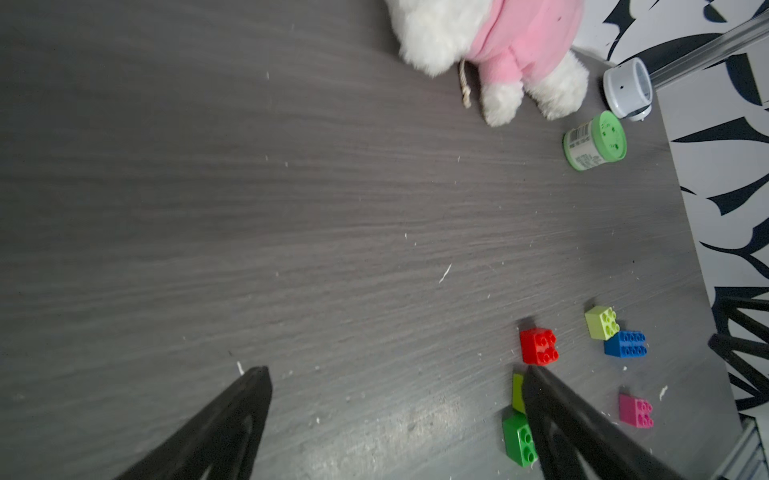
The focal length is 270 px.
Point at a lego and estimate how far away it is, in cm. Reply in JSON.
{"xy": [538, 339], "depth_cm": 28.9}
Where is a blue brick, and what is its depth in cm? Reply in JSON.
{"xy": [623, 345], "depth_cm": 35.9}
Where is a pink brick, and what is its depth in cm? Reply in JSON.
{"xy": [634, 407], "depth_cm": 35.2}
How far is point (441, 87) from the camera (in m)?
0.315
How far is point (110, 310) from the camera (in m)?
0.162
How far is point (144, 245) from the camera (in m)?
0.174
